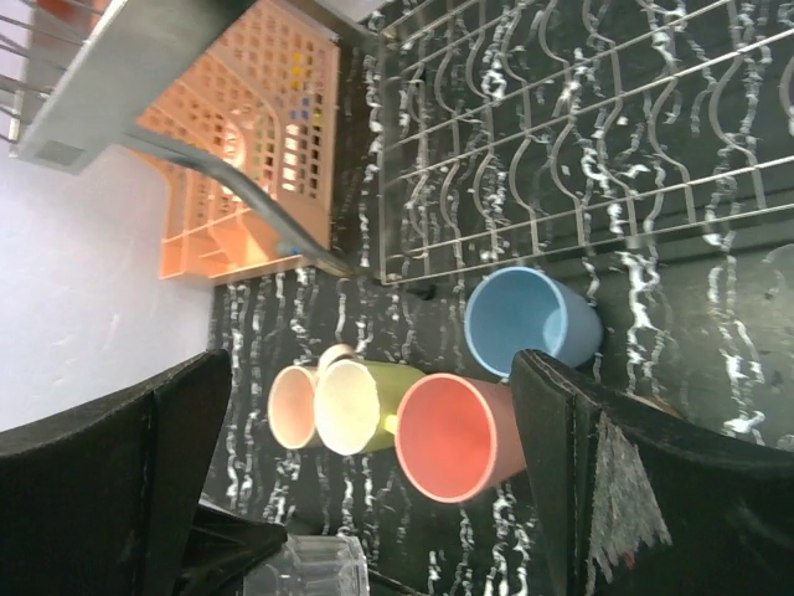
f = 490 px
Question: What distance separates the blue tumbler at 534,323 from the camera, in mm? Roughly is fine.
Answer: The camera is 403 mm from the blue tumbler at 534,323.

Question: How much left-right adjustment before the fingers are lined up with the blue tumbler at 534,323, in mm? Roughly is fine.
Answer: About 123 mm right.

